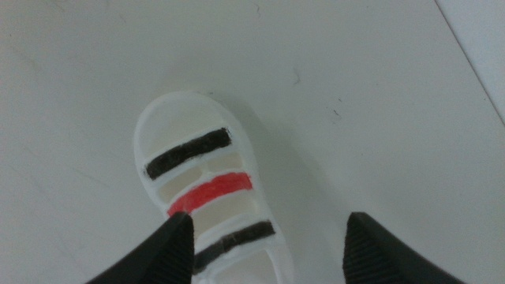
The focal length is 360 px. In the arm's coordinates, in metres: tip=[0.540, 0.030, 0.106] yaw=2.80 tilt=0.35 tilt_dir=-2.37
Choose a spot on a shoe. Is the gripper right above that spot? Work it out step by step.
Shoe: pixel (207, 189)
Going straight down, the gripper lands at: (245, 197)
Gap right in the image ≈ -0.020 m
Gap up in the image ≈ 0.006 m
Image right, in the arm's axes = (cos(yaw), sin(yaw)) = (cos(2.80), sin(2.80)) = (-0.942, 0.335)
Image up, in the arm's axes = (-sin(yaw), cos(yaw)) = (-0.335, -0.942)
Move = gap right × image right + gap up × image up = -0.020 × (-0.942, 0.335) + 0.006 × (-0.335, -0.942) = (0.017, -0.012) m
Target = tip + move = (0.540, 0.030) + (0.017, -0.012) = (0.557, 0.018) m
Distance to move = √(0.017² + (-0.012)²) = 0.021 m
Lined up (within 0.02 m)? 0.021 ≥ 0.02, so no
